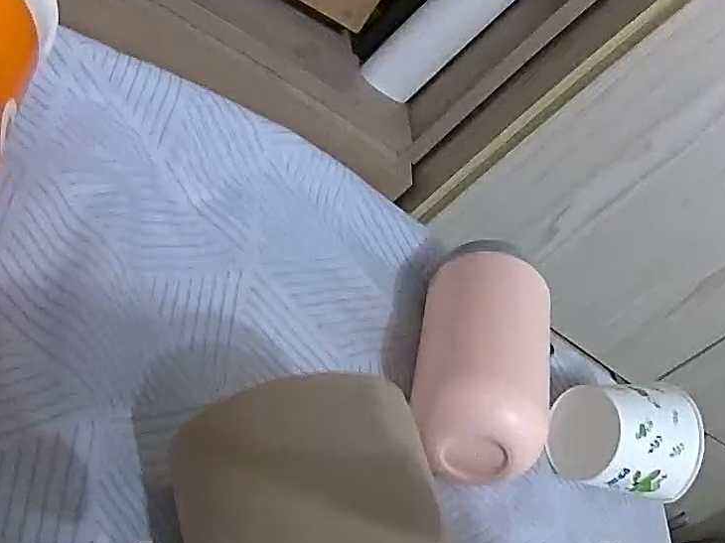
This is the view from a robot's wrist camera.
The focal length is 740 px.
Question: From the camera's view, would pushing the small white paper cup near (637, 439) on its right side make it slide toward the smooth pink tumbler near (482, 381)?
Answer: Yes.

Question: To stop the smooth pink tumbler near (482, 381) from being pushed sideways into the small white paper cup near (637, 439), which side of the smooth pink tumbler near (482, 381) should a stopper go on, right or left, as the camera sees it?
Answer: Right.

